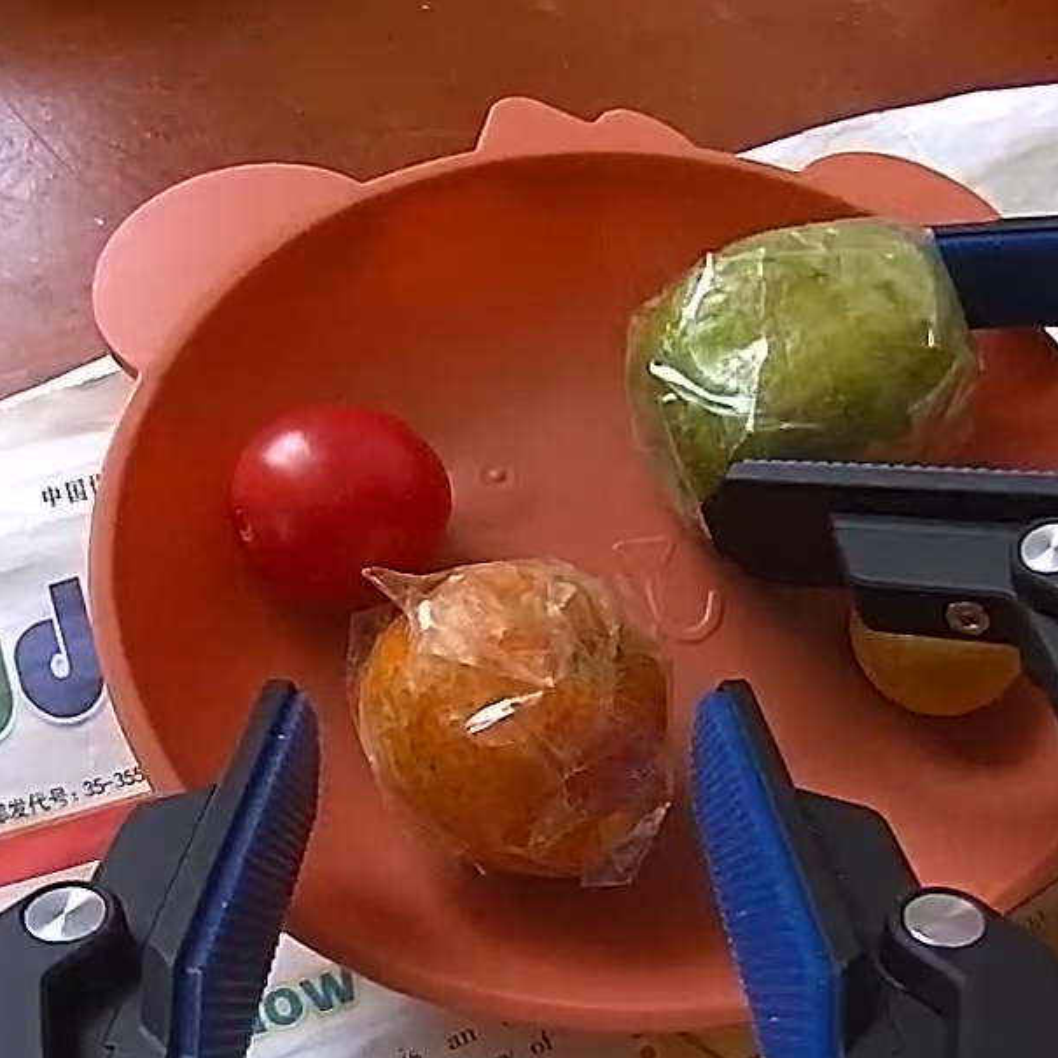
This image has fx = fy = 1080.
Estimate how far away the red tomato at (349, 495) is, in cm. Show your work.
True size ≈ 2.9 cm
Endpoints: (249, 561), (426, 445)
Size in pixels = √((426 - 249)² + (561 - 445)²) = 212 px
Depth = focal length · true size / size in pixels = 1080 · 2.9 / 212 = 14.8 cm
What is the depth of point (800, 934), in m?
0.078
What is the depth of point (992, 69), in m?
0.254
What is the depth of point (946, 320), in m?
0.145
